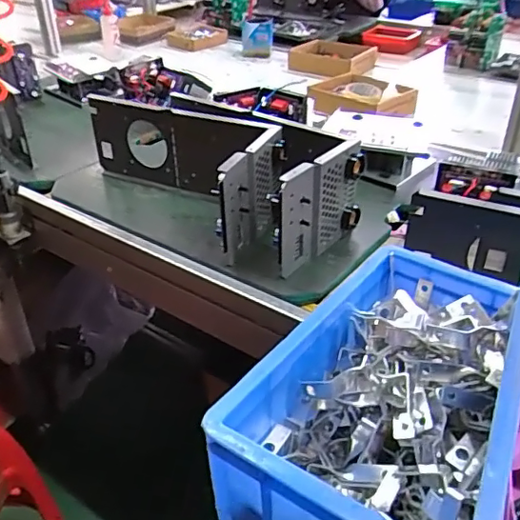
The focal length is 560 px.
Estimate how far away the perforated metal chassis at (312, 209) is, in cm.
79.9
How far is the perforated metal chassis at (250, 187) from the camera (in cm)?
82.6
